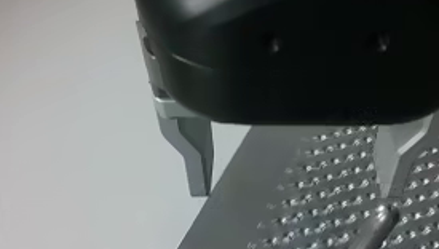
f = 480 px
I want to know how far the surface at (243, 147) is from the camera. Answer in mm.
429 mm

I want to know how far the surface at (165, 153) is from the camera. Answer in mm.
425 mm

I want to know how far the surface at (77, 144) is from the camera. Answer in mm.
427 mm

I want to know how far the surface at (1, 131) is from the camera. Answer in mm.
432 mm

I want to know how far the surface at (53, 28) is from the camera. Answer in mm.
532 mm

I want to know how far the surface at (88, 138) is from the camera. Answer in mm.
432 mm

